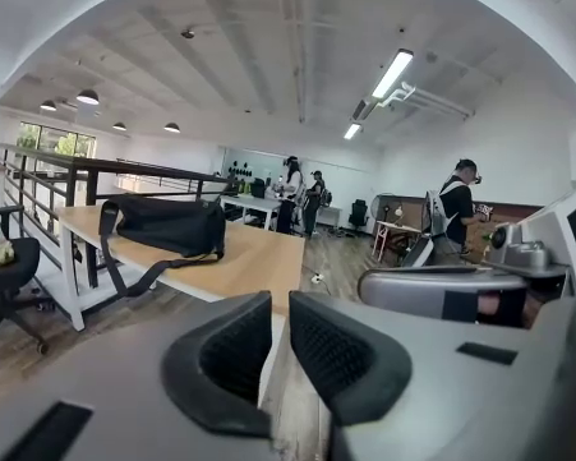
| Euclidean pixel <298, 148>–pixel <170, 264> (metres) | 5.92 |
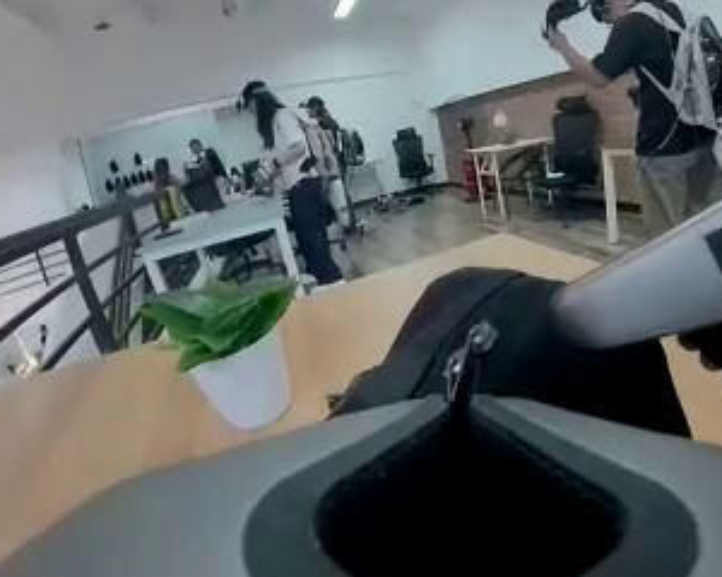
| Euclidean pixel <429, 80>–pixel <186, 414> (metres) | 5.67 |
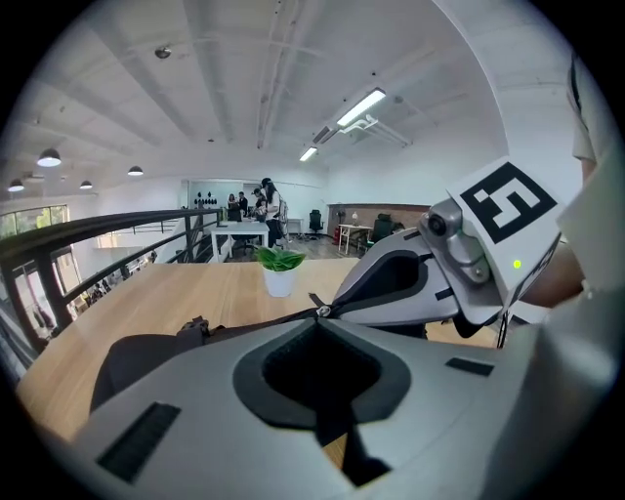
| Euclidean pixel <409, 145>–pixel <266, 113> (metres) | 3.34 |
